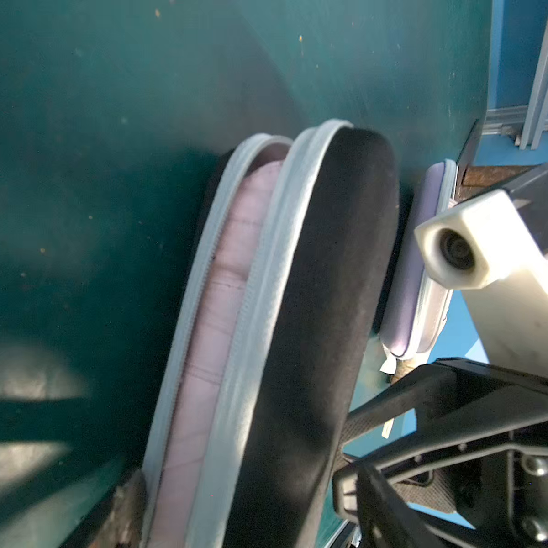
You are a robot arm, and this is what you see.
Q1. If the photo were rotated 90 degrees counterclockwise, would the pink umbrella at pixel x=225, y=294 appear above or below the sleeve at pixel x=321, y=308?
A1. below

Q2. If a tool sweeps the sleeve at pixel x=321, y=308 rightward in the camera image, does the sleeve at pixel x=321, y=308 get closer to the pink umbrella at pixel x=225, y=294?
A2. no

